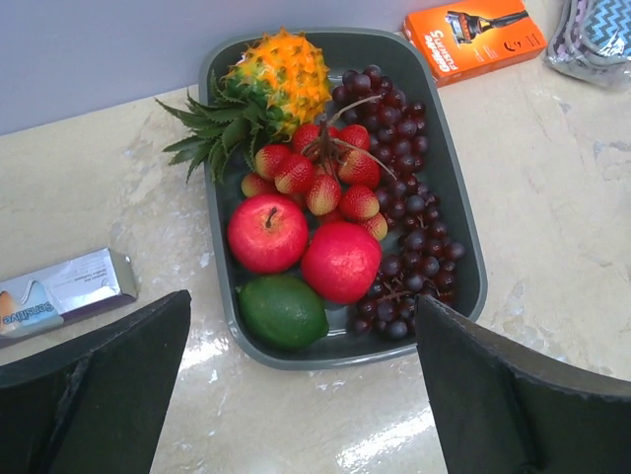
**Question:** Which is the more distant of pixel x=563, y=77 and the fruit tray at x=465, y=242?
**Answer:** Looks like pixel x=563, y=77.

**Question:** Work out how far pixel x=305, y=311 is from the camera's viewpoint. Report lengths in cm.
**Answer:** Maybe 34.7 cm.

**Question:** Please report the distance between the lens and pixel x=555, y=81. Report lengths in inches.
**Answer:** About 21.1 in from the camera.

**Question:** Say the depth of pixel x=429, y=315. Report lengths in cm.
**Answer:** 13.1 cm.

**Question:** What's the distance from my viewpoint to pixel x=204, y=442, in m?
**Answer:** Approximately 0.362 m.

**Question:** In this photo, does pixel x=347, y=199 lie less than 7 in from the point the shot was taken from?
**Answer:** no

